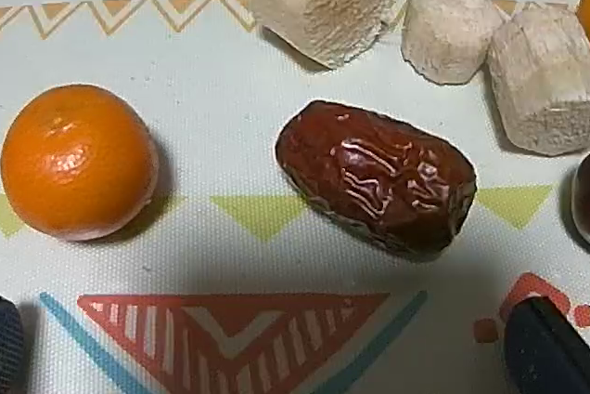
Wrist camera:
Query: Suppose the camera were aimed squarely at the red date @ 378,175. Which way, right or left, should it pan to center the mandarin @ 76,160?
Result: left
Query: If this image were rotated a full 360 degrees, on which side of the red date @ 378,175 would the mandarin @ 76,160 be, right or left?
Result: left
